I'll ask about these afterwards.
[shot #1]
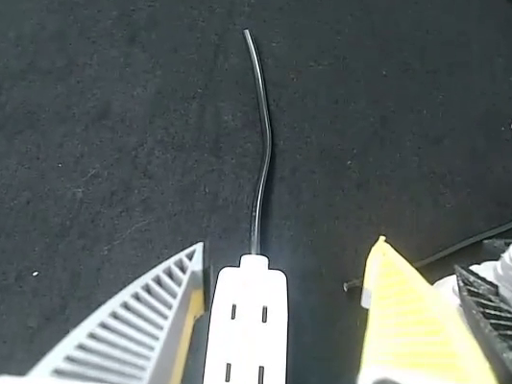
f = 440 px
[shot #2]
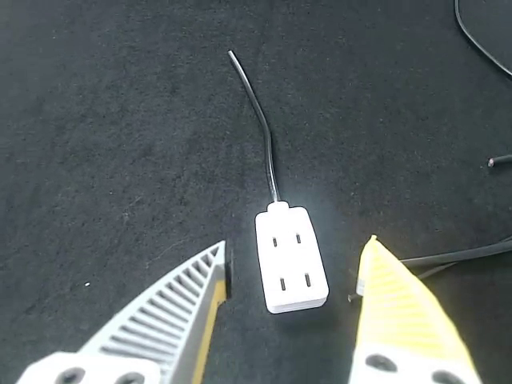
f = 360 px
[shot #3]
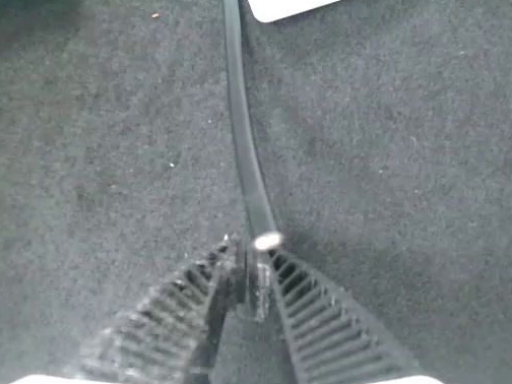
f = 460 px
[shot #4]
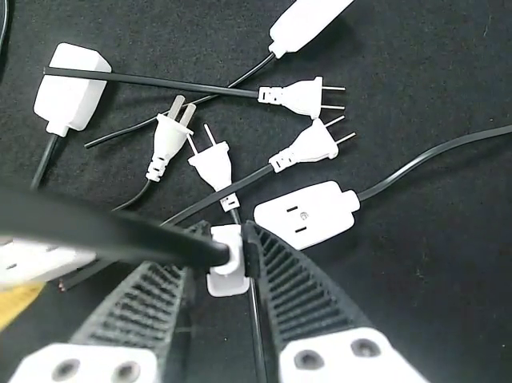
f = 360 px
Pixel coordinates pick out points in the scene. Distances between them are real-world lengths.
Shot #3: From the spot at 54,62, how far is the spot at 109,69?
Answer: About 17 mm
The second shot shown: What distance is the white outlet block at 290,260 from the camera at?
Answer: About 167 mm
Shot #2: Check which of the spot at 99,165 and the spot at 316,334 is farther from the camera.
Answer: The spot at 99,165
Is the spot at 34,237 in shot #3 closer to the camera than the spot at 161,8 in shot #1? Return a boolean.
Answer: True
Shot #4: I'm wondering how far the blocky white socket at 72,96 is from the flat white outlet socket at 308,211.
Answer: About 157 mm
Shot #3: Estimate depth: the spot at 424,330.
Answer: About 134 mm
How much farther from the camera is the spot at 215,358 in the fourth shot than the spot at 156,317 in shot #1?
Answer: 106 mm
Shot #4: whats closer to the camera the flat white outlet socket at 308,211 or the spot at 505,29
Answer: The flat white outlet socket at 308,211
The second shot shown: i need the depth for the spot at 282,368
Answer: About 169 mm
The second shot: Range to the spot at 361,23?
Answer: About 272 mm
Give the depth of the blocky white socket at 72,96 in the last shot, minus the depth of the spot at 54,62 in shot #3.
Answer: 76 mm
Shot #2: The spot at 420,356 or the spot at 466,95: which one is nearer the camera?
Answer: The spot at 420,356
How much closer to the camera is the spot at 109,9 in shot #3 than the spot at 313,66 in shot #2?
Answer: 109 mm
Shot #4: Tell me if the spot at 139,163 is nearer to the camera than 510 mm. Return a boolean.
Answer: True
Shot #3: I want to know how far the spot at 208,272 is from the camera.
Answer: About 112 mm
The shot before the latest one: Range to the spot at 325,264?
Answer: About 137 mm
